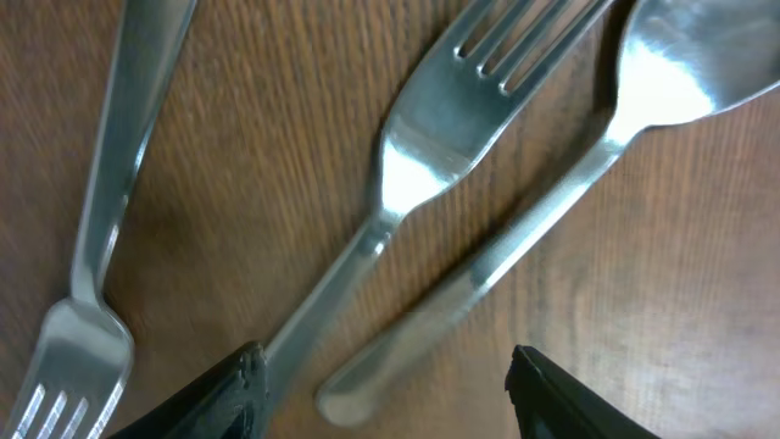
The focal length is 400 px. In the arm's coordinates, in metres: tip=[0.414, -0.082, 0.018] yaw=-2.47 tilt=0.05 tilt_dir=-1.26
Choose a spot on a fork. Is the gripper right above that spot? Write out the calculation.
Fork: at (425, 134)
Going straight down, the gripper lands at: (385, 301)
Gap right in the picture ≈ 0.010 m
Gap up in the picture ≈ 0.050 m
Picture right, in the arm's axes = (cos(yaw), sin(yaw)) = (cos(-2.47), sin(-2.47)) = (-0.783, -0.622)
Picture up, in the arm's axes = (-sin(yaw), cos(yaw)) = (0.622, -0.783)
Move = gap right · picture right + gap up · picture up = 0.010 · (-0.783, -0.622) + 0.050 · (0.622, -0.783) = (0.023, -0.045) m
Goal = tip + move = (0.414, -0.082) + (0.023, -0.045) = (0.437, -0.127) m
Distance to move = √(0.023² + (-0.045)²) = 0.051 m
Lined up (within 0.02 m)? 0.051 ≥ 0.02, so no
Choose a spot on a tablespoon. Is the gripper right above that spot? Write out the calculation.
Tablespoon: at (683, 61)
Going straight down, the gripper lands at: (385, 301)
Gap right in the picture ≈ 0.070 m
Gap up in the picture ≈ 0.067 m
Picture right, in the arm's axes = (cos(yaw), sin(yaw)) = (cos(-2.47), sin(-2.47)) = (-0.783, -0.622)
Picture up, in the arm's axes = (-sin(yaw), cos(yaw)) = (0.622, -0.783)
Move = gap right · picture right + gap up · picture up = 0.070 · (-0.783, -0.622) + 0.067 · (0.622, -0.783) = (-0.013, -0.096) m
Goal = tip + move = (0.414, -0.082) + (-0.013, -0.096) = (0.401, -0.178) m
Distance to move = √((-0.013)² + (-0.096)²) = 0.097 m
Lined up (within 0.02 m)? 0.097 ≥ 0.02, so no
